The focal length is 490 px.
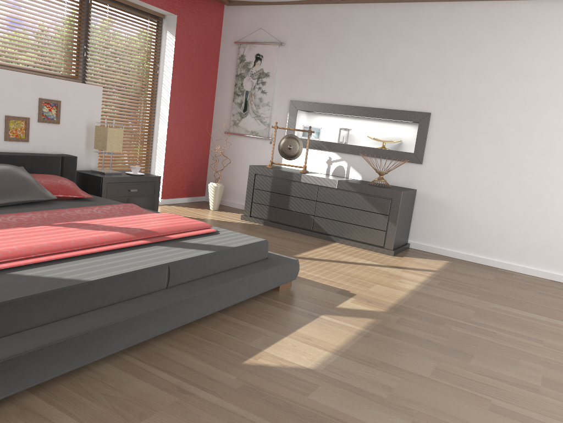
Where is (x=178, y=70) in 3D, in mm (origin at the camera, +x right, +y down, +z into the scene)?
(-1162, -1583, 5496)

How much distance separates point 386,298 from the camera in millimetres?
3256

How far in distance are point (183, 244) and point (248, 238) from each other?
1.63ft

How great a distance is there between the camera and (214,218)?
5247 mm

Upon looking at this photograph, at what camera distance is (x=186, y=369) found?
198 cm

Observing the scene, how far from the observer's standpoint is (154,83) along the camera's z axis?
5495 millimetres

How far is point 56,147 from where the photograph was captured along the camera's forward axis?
4.27 m

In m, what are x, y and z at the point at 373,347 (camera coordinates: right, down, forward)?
(0.46, 0.68, 2.44)

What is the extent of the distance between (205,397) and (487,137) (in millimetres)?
3816

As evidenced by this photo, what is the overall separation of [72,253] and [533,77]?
13.4ft

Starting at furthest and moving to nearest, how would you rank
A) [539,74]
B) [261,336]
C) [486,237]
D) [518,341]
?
[486,237] → [539,74] → [518,341] → [261,336]

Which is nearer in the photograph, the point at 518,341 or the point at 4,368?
the point at 4,368

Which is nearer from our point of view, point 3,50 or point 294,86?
point 3,50

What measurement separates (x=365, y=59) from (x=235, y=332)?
366 cm

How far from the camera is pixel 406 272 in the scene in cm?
399

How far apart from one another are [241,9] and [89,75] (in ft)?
6.84

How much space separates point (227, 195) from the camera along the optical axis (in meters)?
6.15

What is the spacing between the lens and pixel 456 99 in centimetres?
470

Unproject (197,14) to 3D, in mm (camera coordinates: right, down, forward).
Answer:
(-967, -2251, 5584)

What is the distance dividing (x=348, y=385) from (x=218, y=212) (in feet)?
12.5

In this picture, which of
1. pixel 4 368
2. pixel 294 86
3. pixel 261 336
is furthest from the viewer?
pixel 294 86

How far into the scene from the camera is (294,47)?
18.1 ft

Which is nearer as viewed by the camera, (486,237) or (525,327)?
(525,327)
